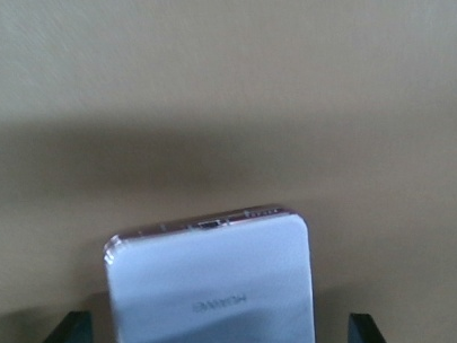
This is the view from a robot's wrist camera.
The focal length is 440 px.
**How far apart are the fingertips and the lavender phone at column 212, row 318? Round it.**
0.02 meters

